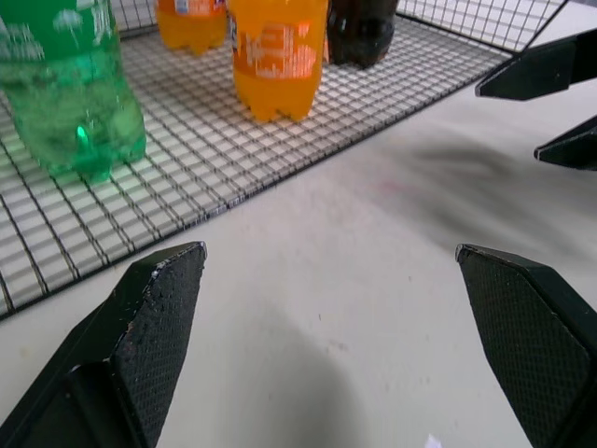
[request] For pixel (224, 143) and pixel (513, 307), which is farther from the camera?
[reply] pixel (224, 143)
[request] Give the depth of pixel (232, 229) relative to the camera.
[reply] 0.181 m
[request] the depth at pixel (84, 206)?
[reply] 0.188 m
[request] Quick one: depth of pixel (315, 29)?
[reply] 0.216 m
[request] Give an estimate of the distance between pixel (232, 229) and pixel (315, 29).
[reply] 0.130 m
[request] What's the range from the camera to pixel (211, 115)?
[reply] 0.258 m
